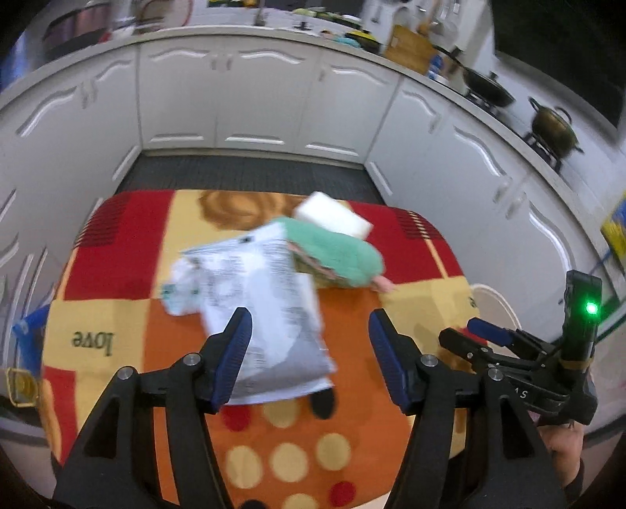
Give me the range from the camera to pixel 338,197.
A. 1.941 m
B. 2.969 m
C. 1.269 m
C. 1.269 m
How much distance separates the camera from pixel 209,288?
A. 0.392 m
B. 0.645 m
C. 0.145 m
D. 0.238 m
C. 0.145 m
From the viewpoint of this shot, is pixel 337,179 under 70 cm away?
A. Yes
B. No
B. No
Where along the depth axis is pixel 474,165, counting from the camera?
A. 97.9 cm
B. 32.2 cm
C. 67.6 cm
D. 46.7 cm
C. 67.6 cm
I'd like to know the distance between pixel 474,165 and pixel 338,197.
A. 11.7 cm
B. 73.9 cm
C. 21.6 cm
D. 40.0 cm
B. 73.9 cm
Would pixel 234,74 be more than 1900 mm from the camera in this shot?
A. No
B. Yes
A. No
